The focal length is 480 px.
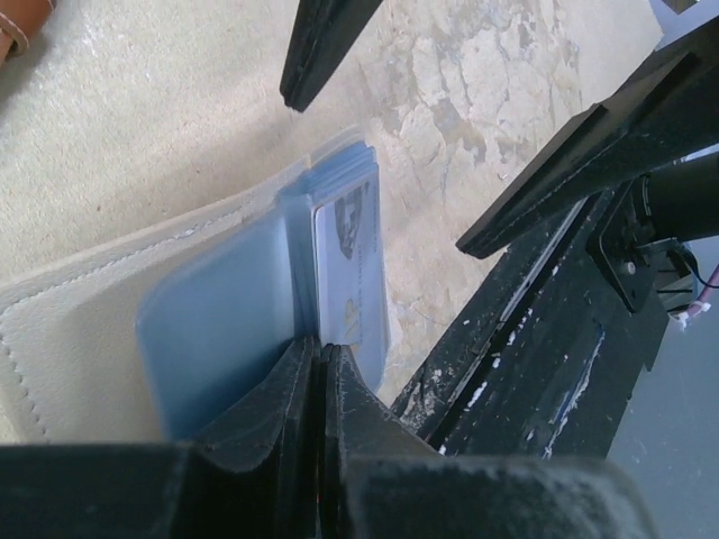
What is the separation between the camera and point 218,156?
196 millimetres

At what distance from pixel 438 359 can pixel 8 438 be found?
0.18 m

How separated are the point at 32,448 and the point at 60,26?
186 mm

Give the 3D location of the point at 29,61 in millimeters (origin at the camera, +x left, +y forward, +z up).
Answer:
(112, 160, 70)

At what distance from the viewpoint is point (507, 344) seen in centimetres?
28.2

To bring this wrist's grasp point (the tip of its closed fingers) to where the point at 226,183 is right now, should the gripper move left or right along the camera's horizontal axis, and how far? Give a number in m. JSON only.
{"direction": "left", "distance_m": 0.043}

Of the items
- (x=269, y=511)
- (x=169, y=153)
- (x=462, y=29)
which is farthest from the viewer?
(x=462, y=29)

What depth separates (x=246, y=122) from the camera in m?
0.21

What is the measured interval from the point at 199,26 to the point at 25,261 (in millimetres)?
118

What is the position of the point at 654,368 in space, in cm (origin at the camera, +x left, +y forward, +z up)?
(-22.7, 37.3, -7.7)

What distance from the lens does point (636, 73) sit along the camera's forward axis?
112 mm

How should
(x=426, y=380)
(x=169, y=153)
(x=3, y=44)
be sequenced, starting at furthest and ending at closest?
(x=426, y=380) → (x=169, y=153) → (x=3, y=44)

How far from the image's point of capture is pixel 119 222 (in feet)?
0.55

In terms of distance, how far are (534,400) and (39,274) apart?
25.7 cm

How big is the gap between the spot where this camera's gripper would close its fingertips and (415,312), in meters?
0.11

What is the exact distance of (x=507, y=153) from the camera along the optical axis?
0.32 metres

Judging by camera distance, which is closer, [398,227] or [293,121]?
[293,121]

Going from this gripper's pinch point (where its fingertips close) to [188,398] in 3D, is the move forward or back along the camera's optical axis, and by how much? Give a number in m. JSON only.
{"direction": "back", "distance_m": 0.042}

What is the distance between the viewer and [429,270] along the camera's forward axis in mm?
258

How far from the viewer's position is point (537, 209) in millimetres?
125

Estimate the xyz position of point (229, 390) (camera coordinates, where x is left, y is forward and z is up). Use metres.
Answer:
(0.032, 0.117, -0.030)

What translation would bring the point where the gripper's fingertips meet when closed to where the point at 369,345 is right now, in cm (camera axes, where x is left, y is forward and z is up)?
(-1.5, 2.7, -0.2)

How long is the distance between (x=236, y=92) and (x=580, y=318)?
0.26m

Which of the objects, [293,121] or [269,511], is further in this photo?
[293,121]

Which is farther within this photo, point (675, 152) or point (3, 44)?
point (3, 44)

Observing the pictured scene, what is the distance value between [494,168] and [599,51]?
8.57 inches

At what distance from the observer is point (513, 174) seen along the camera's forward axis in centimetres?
31.8
